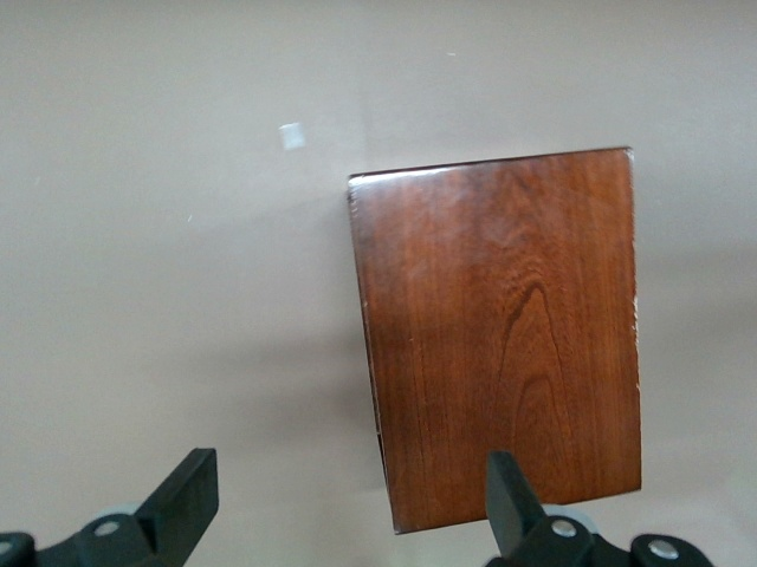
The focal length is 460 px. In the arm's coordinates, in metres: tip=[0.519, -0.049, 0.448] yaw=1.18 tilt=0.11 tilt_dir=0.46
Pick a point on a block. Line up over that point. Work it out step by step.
Block: pixel (498, 280)
Spot straight below the gripper: (345, 281)
Gap right in the picture ≈ 0.138 m
Gap up in the picture ≈ 0.025 m
Picture right, in the arm's axes = (cos(yaw), sin(yaw)) = (cos(1.18), sin(1.18)) = (0.381, 0.925)
Picture up, in the arm's axes = (-sin(yaw), cos(yaw)) = (-0.925, 0.381)
Move = gap right * picture right + gap up * picture up = 0.138 * (0.381, 0.925) + 0.025 * (-0.925, 0.381) = (0.029, 0.137) m
Target = tip + move = (0.519, -0.049) + (0.029, 0.137) = (0.548, 0.088) m
Length of the move = sqrt(0.029^2 + 0.137^2) = 0.140 m
Lined up to begin with (within 0.02 m)? 0.140 >= 0.02, so no
